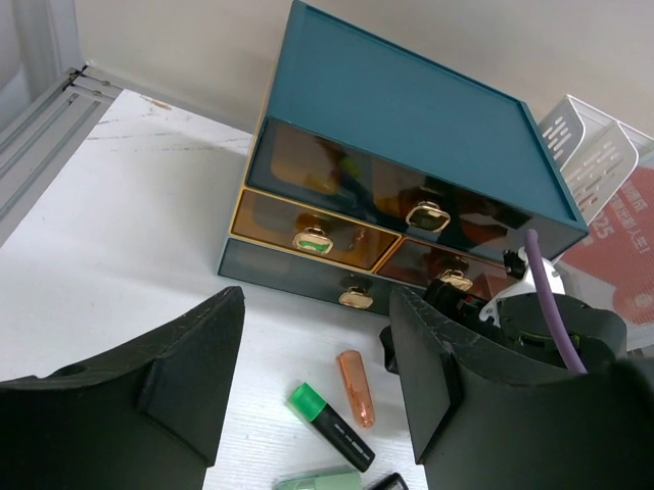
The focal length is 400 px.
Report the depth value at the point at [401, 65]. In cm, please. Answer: 44.7 centimetres
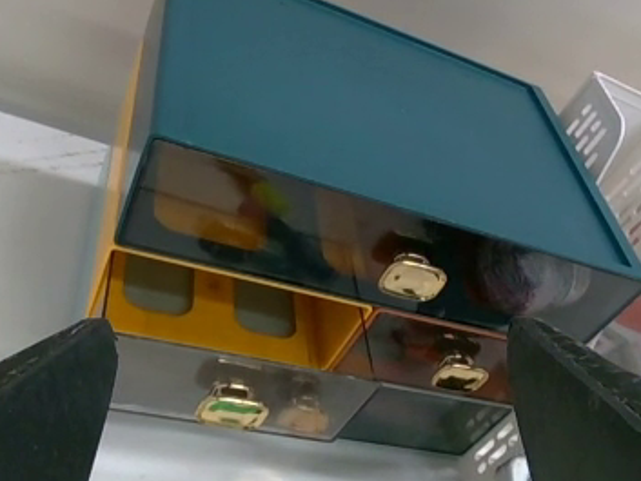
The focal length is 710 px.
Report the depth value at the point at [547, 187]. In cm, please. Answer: 48.5 centimetres
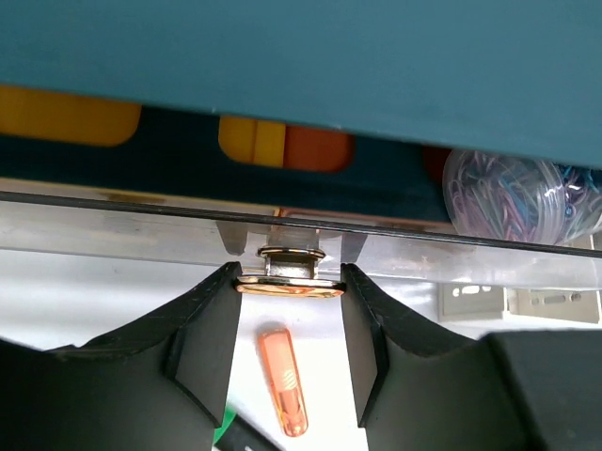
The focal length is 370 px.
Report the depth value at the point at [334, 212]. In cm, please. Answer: 18.4 centimetres
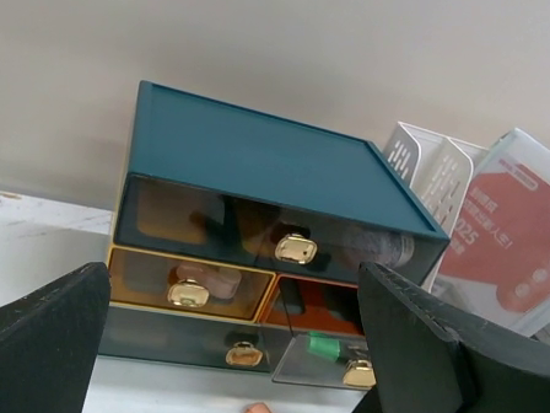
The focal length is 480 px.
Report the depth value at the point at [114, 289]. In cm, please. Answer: 45.4 centimetres
